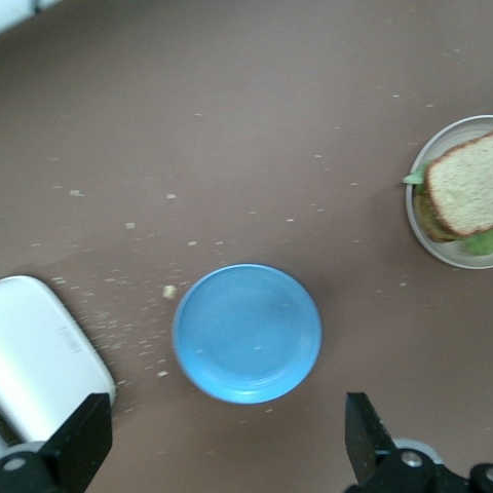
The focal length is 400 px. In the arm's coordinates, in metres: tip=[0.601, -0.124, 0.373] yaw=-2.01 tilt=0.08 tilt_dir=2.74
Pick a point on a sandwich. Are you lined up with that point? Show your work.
Sandwich: at (487, 185)
Spot straight below the gripper: (246, 248)
Gap right in the image: about 0.283 m
Gap up in the image: about 0.081 m
Image right, in the arm's axes = (cos(yaw), sin(yaw)) = (cos(-2.01), sin(-2.01)) = (-0.425, -0.905)
Image up, in the arm's axes = (-sin(yaw), cos(yaw)) = (0.905, -0.425)
Move = gap right * image right + gap up * image up = 0.283 * (-0.425, -0.905) + 0.081 * (0.905, -0.425) = (-0.047, -0.291) m
Target = tip + move = (0.601, -0.124) + (-0.047, -0.291) = (0.554, -0.415) m
Distance to move = sqrt((-0.047)^2 + (-0.291)^2) = 0.295 m
Lined up (within 0.02 m)? 0.295 >= 0.02, so no
